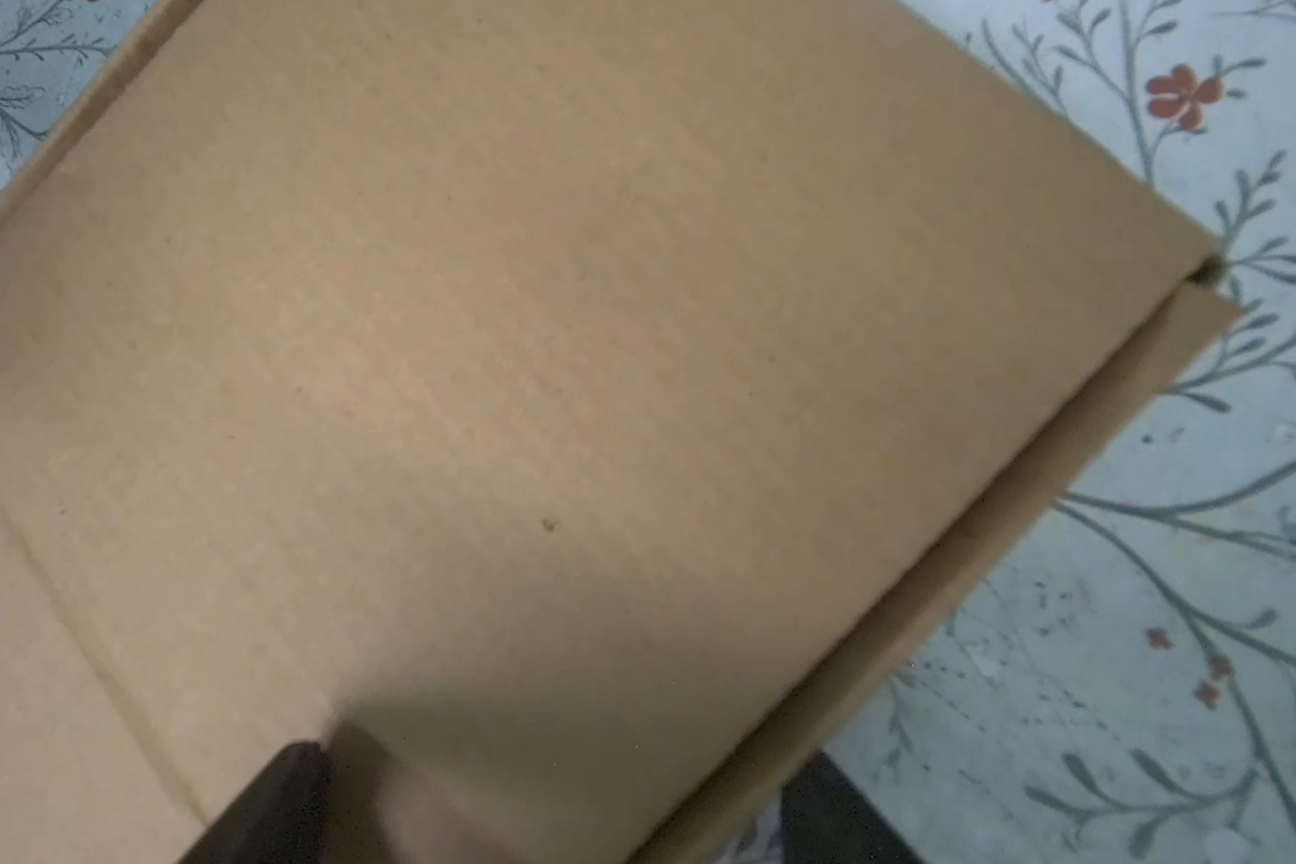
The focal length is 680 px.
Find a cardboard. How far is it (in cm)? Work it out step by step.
Location: (538, 313)
Edge pixels: (44, 148), (777, 785)
Size in the image = √((777 − 44)² + (785 − 148)²) = 971 px
True size ≈ 15.4 cm
Distance = focal length × true size ÷ size in the image = 680 × 15.4 ÷ 971 = 10.8 cm
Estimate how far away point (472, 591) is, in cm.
9.7
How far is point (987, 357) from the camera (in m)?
0.087
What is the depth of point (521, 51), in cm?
10.7
